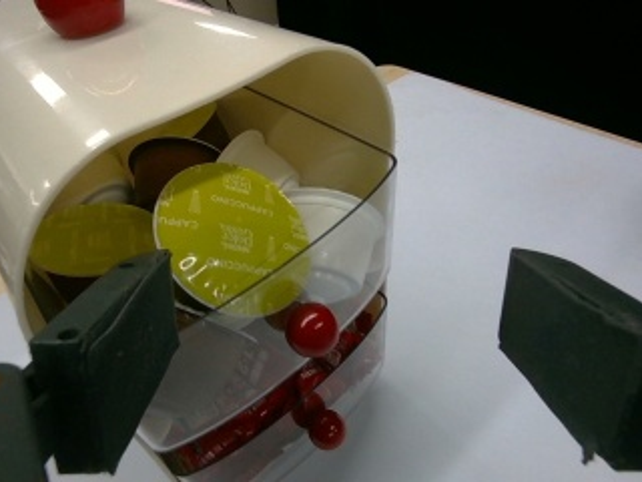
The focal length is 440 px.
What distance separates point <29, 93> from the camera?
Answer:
119 millimeters
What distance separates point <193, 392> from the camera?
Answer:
139 millimeters
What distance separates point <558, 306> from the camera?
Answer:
79 millimeters
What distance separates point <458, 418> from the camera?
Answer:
252 millimeters
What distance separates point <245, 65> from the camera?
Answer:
109 millimeters
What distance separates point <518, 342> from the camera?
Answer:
90 millimeters
